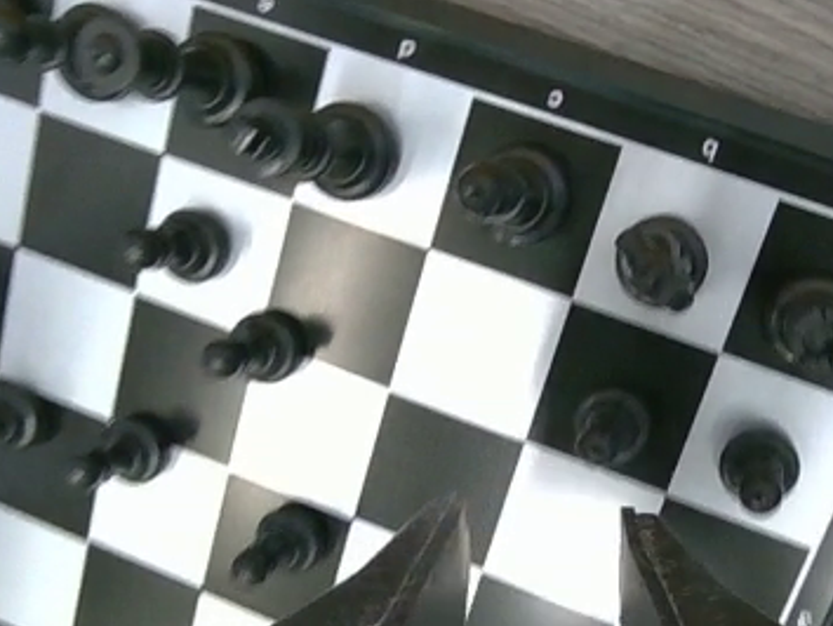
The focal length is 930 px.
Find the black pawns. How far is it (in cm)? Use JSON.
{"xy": [612, 422], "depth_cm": 18.6}
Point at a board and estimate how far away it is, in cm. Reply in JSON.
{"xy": [485, 347], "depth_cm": 19.0}
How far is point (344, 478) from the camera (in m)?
0.203
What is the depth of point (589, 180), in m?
0.178
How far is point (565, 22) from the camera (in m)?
0.188
